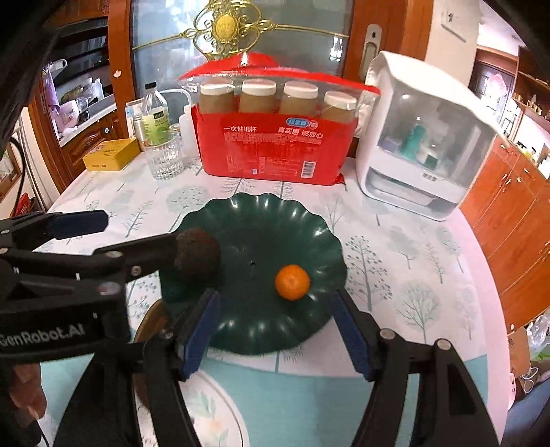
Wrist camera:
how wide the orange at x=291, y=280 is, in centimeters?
I'd estimate 3.9cm.
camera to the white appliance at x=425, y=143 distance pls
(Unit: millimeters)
285mm.
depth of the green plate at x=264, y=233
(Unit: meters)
Close to 0.309m.
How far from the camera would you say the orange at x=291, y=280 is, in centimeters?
The depth is 23.0cm.
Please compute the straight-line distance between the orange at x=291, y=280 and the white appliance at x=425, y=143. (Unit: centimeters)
Estimated: 34.1cm.
